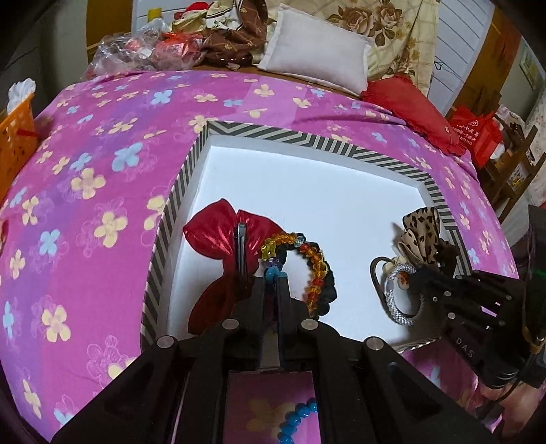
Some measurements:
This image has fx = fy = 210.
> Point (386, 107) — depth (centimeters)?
Around 50.9 cm
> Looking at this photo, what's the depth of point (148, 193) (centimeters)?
Around 18.2 cm
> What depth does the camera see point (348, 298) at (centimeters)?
Around 16.3 cm
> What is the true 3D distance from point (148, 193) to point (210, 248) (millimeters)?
Around 97 mm
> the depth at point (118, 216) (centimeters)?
Around 16.1 cm
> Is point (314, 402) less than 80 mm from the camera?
Nope
